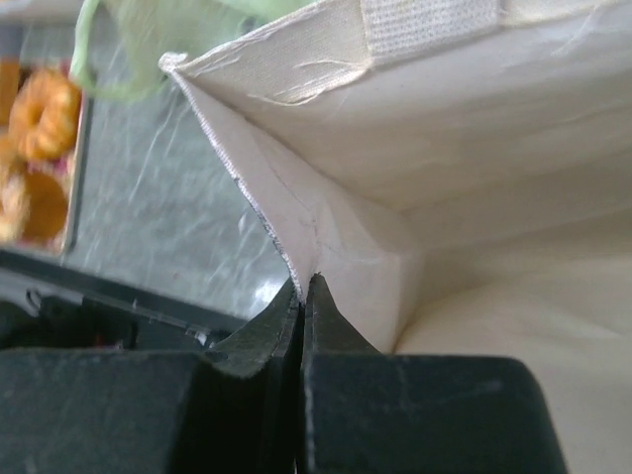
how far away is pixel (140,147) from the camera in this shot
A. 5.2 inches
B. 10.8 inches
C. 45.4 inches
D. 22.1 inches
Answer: D.
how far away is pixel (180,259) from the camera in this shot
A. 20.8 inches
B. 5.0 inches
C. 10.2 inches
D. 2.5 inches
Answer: A.
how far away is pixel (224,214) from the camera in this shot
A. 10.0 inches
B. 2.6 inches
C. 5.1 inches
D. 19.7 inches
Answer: D.
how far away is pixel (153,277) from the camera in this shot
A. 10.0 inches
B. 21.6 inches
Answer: B.
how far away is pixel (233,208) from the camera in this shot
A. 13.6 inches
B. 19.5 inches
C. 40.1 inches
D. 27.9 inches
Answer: B.
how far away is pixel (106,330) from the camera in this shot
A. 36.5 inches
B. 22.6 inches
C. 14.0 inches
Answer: B.
